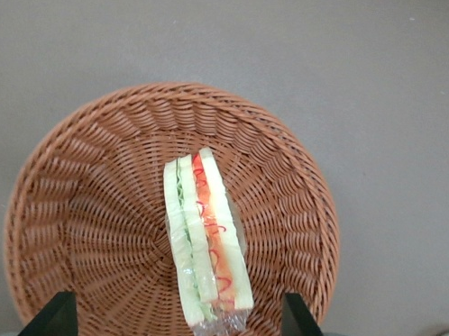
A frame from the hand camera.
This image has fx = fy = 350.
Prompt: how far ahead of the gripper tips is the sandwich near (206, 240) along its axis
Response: around 0.093 metres

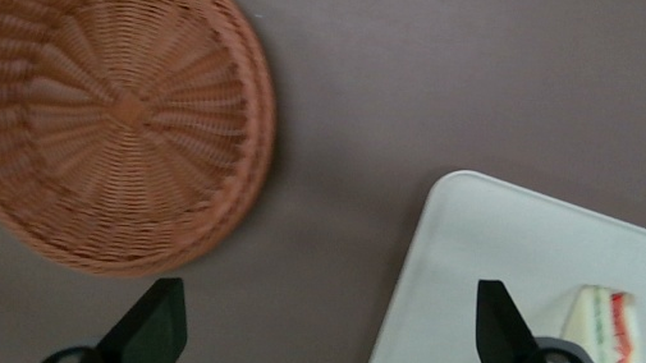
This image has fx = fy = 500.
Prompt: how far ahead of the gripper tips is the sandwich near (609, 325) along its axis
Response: around 0.264 metres

